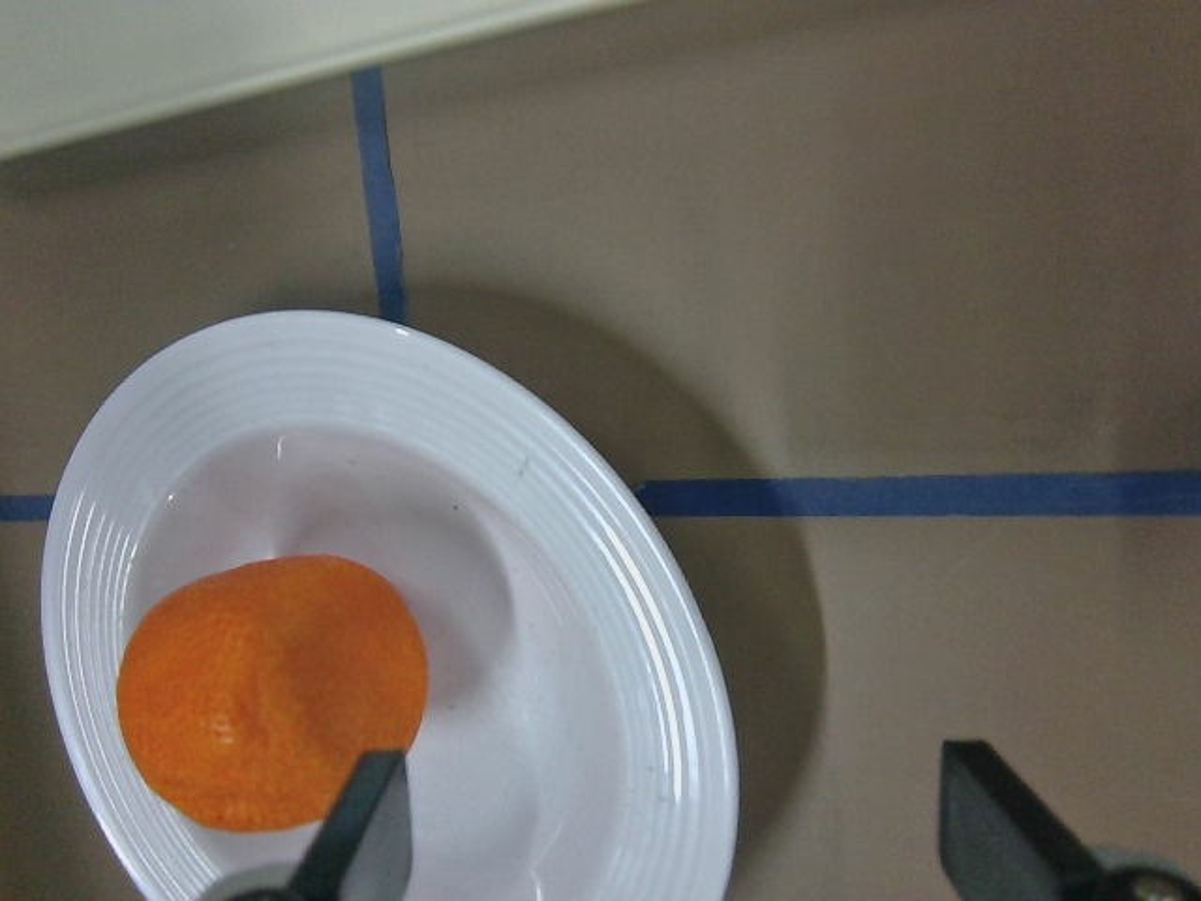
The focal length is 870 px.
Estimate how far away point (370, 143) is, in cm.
23.8
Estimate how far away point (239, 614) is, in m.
0.208
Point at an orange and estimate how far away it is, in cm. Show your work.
Position in the image: (273, 671)
Edges: (237, 570), (312, 819)
Apparent size = sqrt((312 - 237)^2 + (819 - 570)^2) = 260 px
Real size: about 6.4 cm
Distance = focal length * real size / apparent size = 870 * 6.4 / 260 = 21.4 cm
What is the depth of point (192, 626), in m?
0.209
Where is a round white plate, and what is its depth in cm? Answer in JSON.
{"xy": [573, 768], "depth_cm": 24.0}
